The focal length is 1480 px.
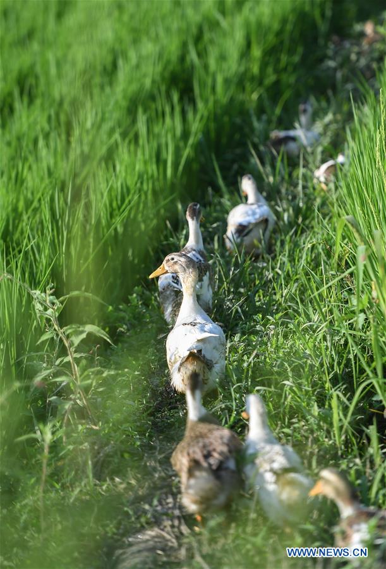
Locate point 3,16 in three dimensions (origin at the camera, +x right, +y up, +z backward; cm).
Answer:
(-204, 288, -1587)

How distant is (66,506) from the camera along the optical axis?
5211 mm

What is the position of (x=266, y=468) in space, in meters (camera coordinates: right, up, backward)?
(0.23, -0.57, -4.57)

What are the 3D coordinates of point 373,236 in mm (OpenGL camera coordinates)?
(750, 199, -6160)

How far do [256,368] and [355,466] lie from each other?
1199mm

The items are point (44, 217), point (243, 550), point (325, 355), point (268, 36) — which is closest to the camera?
point (243, 550)

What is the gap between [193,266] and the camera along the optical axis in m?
6.46

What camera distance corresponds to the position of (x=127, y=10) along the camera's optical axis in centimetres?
1451

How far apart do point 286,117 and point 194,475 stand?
7297 mm

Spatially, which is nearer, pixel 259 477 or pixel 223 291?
pixel 259 477

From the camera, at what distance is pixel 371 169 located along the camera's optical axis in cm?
663

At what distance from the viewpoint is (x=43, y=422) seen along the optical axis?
6.06 meters

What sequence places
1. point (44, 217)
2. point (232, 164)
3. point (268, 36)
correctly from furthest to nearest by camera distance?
point (268, 36) > point (232, 164) > point (44, 217)

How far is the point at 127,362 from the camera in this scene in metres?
6.69

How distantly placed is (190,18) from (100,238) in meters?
5.97

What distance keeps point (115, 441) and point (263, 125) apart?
5.43 meters

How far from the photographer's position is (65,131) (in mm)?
10344

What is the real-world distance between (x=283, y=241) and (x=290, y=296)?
1353 mm

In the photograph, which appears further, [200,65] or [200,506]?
[200,65]

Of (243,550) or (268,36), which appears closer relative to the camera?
(243,550)

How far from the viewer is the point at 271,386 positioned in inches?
239

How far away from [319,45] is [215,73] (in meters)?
3.23

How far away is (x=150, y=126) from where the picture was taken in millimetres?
9773
